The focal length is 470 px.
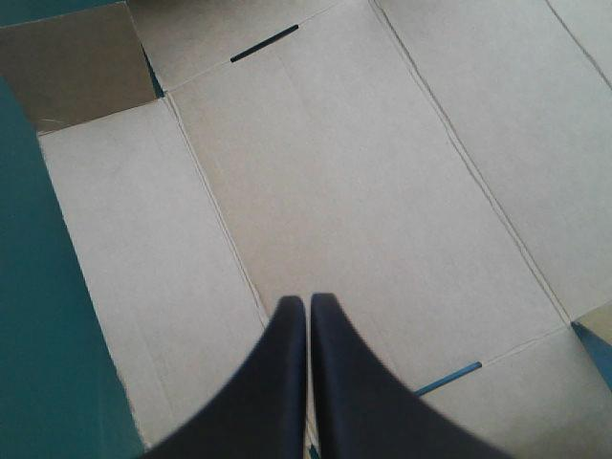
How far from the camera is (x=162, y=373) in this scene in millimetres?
341

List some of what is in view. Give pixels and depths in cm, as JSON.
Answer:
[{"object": "board", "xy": [363, 191], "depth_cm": 34.2}]

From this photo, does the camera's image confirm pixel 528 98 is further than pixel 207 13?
No

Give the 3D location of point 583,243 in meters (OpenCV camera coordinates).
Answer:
(0.182, 0.024, 0.309)

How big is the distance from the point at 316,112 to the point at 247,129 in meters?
0.056

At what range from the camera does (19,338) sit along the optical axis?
366 mm

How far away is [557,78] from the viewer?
33.4 centimetres

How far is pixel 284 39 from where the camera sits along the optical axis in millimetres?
380

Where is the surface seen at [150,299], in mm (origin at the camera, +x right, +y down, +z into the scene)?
(-112, 69, 350)

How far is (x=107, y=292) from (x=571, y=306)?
32.2cm

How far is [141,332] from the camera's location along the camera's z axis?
0.348m

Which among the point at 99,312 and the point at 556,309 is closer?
the point at 556,309

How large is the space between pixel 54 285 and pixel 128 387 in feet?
0.331

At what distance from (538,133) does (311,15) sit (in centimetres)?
19.3

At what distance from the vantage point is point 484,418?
298mm

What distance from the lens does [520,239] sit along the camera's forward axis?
316mm

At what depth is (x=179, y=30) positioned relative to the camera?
39.9cm

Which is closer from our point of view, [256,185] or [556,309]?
[556,309]
